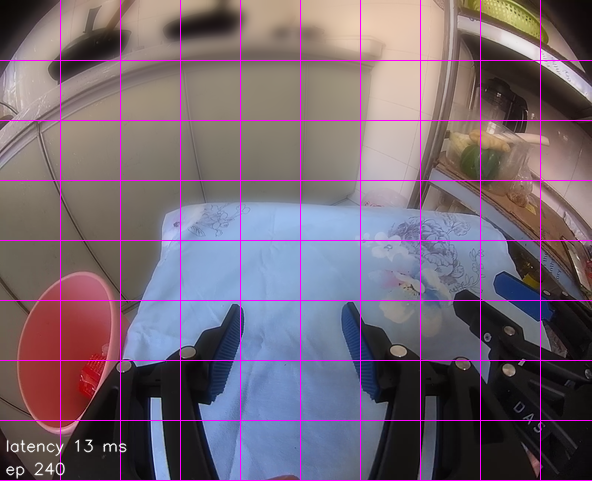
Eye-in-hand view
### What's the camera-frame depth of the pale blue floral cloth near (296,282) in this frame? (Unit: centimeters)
23.3

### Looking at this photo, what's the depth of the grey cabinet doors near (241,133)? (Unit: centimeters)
59.2

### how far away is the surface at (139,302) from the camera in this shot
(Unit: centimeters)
66.5

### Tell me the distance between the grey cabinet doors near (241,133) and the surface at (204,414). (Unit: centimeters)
66.2

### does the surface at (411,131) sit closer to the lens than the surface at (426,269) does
No

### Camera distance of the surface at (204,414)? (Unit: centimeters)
13.4

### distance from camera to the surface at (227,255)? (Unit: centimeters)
25.3

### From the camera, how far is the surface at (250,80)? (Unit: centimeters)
49.9

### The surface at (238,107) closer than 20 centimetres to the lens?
No

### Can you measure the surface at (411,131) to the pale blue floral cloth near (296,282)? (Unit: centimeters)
87.9

